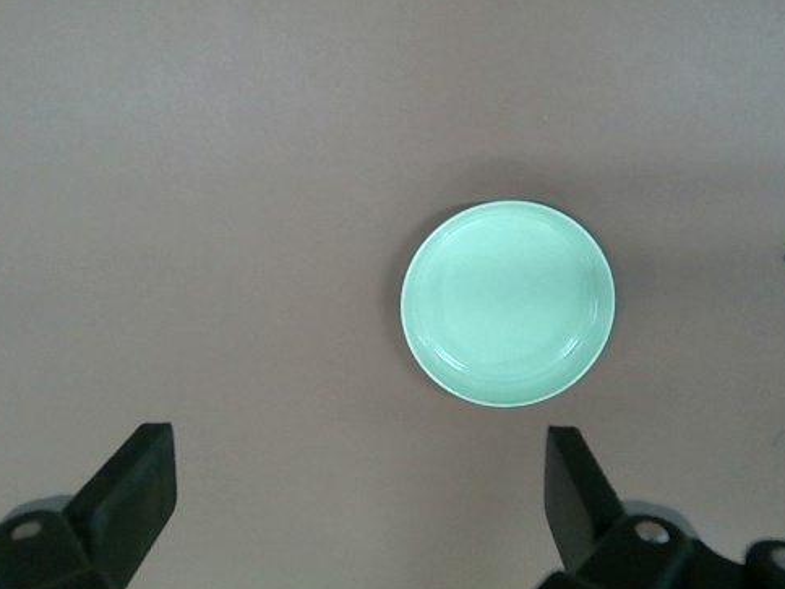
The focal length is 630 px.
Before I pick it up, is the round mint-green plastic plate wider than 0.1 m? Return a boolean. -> True
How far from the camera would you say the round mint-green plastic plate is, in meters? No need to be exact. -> About 0.61 m.
